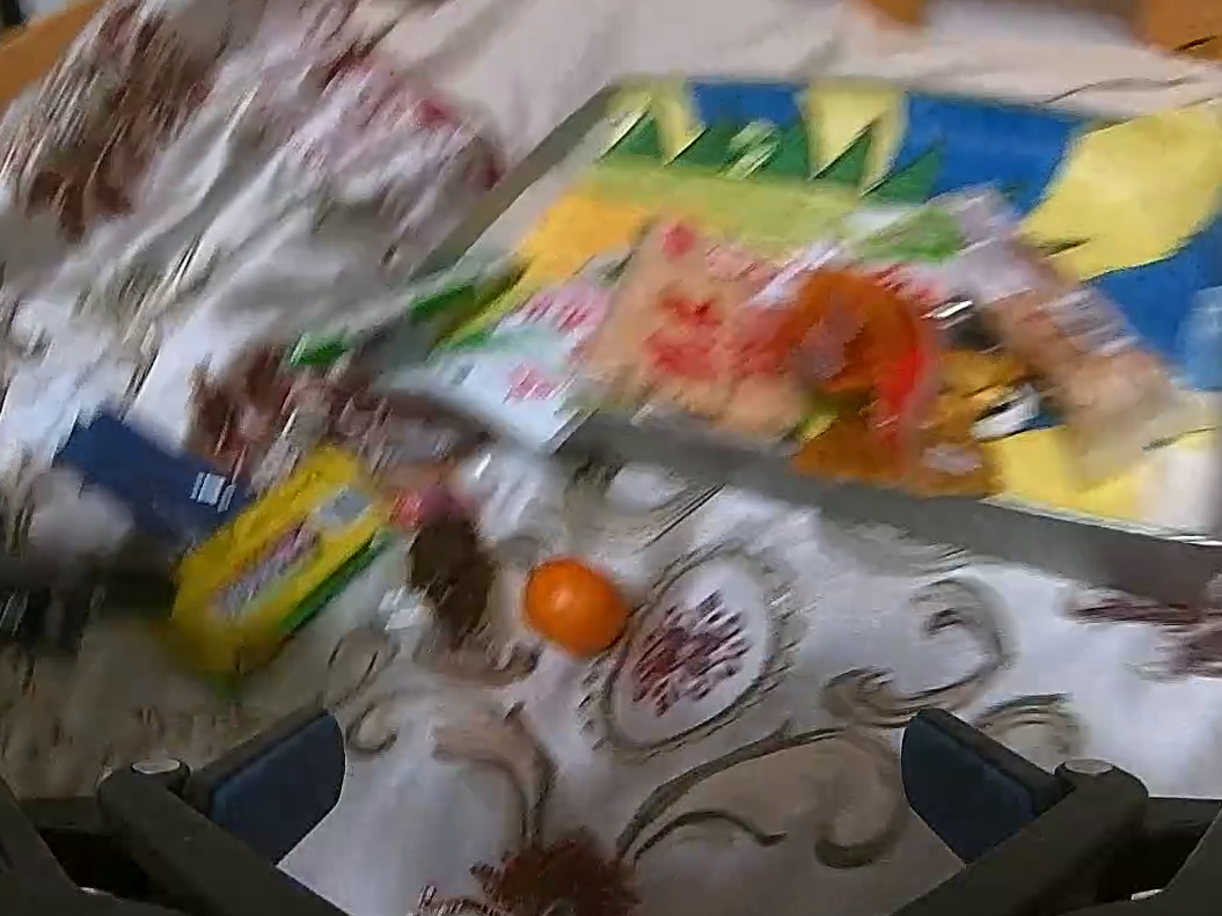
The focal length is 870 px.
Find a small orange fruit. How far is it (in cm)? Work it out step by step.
Pixel: (575, 605)
Edge pixels: (526, 578), (620, 635)
Apparent span = sqrt((620 - 526)^2 + (635 - 578)^2) = 110 px
Real span ≈ 3.6 cm
Depth = focal length * real span / apparent span = 870 * 3.6 / 110 = 28.5 cm
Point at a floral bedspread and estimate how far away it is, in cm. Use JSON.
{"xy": [844, 730], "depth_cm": 20.8}
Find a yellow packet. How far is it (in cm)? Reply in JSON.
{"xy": [277, 573], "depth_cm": 30.1}
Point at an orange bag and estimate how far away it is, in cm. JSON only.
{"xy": [857, 347], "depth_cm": 24.9}
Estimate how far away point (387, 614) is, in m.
0.297
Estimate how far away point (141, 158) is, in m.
0.464
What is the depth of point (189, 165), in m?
0.477
